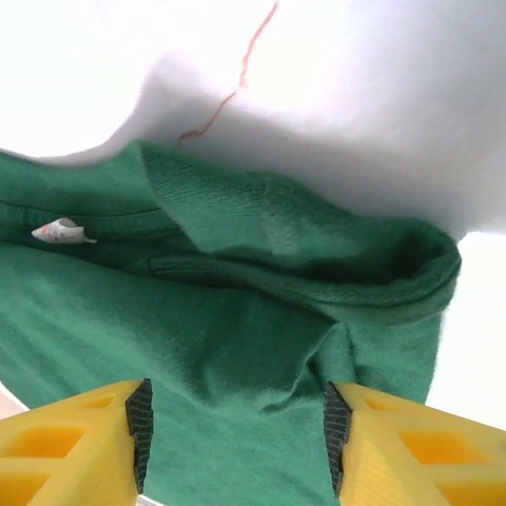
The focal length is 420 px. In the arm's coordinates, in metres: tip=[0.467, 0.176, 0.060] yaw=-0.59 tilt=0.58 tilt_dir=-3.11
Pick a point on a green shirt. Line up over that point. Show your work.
Green shirt: pixel (214, 338)
Spot straight below the gripper: (284, 320)
Error right in the image ~ -0.017 m
Error up in the image ~ -0.008 m
Image right, in the arm's axes = (cos(yaw), sin(yaw)) = (cos(-0.59), sin(-0.59)) = (0.831, -0.556)
Image up, in the arm's axes = (-sin(yaw), cos(yaw)) = (0.556, 0.831)
Move = error right * image right + error up * image up = -0.017 * (0.831, -0.556) + (-0.008) * (0.556, 0.831) = (-0.019, 0.003) m
Goal = tip + move = (0.467, 0.176) + (-0.019, 0.003) = (0.448, 0.179) m
Length of the move = sqrt((-0.019)**2 + 0.003**2) = 0.019 m
Lined up to begin with (within 0.02 m)? 0.019 < 0.02, so yes
